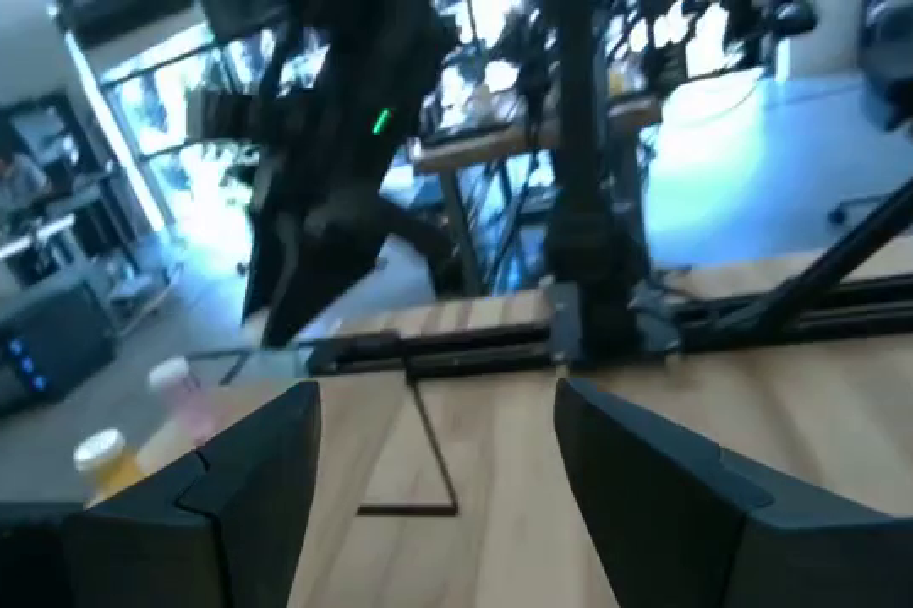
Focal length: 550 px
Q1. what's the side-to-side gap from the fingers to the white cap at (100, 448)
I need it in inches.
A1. Left 6.9 in.

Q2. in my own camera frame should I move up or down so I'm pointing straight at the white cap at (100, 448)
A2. Down.

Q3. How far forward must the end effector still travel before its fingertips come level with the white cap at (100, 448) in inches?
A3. 6.7 in.

